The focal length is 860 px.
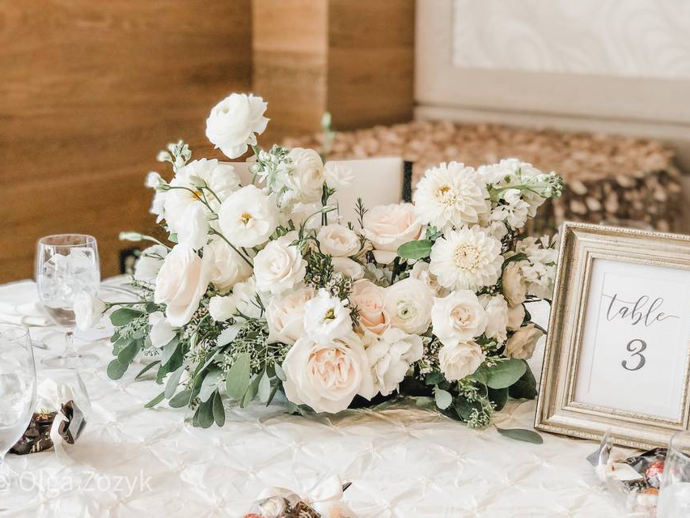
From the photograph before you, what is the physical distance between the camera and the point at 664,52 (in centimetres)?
340

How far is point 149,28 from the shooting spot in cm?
331

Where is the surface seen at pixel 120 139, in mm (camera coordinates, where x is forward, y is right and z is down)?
(3268, -849, -451)

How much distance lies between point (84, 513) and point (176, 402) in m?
0.25

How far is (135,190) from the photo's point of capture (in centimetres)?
336

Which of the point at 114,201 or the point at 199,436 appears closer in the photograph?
the point at 199,436

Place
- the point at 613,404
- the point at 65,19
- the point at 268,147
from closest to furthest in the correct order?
the point at 613,404 → the point at 65,19 → the point at 268,147

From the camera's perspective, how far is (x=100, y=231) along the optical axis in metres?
3.24

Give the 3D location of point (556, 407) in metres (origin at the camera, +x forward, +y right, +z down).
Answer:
(1.08, 0.27, 0.19)

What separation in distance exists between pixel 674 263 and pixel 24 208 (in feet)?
8.03

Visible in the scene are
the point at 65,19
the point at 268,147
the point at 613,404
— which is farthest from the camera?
the point at 268,147

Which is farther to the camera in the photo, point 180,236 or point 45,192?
point 45,192

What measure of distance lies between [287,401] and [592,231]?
1.49 feet

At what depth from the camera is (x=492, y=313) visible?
3.59 feet

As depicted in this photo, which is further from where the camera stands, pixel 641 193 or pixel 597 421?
pixel 641 193

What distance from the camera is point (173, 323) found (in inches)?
43.5

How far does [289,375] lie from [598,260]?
412 millimetres

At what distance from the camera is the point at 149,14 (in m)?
3.31

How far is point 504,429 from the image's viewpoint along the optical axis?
1.09 m

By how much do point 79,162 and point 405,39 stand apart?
5.11 feet

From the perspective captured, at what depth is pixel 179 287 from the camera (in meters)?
1.08

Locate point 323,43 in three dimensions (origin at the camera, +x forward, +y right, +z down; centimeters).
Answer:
(350, -9, -88)

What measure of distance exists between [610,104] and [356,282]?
2704 mm
